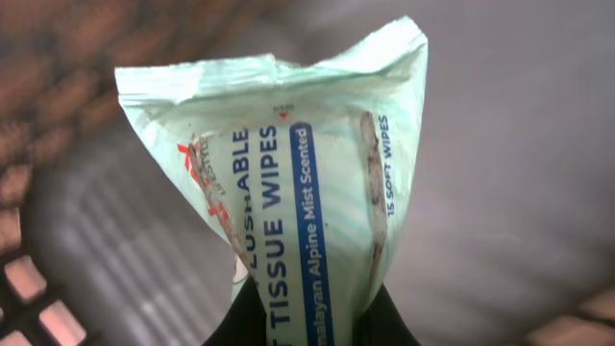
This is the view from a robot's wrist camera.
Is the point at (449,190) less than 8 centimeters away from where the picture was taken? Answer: No.
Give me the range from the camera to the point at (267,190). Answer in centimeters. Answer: About 7.7 centimeters from the camera.
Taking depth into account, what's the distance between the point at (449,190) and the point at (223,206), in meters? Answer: Somewhere around 0.141 meters.
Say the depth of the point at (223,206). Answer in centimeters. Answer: 8.0 centimeters, roughly.
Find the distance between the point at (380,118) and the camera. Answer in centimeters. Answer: Depth: 8.5 centimeters.
